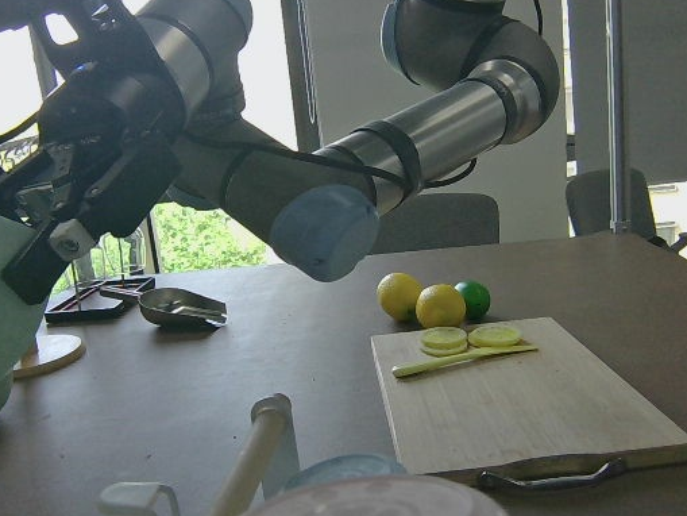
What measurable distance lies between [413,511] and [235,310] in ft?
3.080

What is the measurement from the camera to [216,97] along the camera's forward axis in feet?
1.566

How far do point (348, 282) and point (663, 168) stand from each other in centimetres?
182.6

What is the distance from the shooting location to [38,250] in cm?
28.6

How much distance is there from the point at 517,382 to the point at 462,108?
29.6 cm

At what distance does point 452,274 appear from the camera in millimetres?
1137

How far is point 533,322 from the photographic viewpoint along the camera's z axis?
2.728 feet

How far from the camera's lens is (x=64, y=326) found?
3.536 ft

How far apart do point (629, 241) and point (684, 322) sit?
461 mm

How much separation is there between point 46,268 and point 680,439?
499 millimetres

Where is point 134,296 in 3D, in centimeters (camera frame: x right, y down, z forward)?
(-37.3, 6.9, 111.3)

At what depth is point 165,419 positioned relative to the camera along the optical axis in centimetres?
68.7

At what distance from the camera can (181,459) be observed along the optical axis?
600 mm

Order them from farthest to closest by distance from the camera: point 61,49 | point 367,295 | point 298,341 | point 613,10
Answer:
1. point 613,10
2. point 367,295
3. point 298,341
4. point 61,49

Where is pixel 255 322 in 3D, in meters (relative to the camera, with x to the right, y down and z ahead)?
(-0.138, 0.101, 0.987)

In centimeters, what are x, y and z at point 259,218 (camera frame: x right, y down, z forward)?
(-6.2, -2.9, 46.2)

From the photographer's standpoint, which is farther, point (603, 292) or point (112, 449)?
point (603, 292)

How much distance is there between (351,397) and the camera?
690 millimetres

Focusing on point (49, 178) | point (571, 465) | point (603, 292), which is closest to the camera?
point (49, 178)

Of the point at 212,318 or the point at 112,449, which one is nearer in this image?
the point at 112,449

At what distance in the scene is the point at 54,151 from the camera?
34.5 cm

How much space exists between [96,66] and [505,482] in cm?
42.4
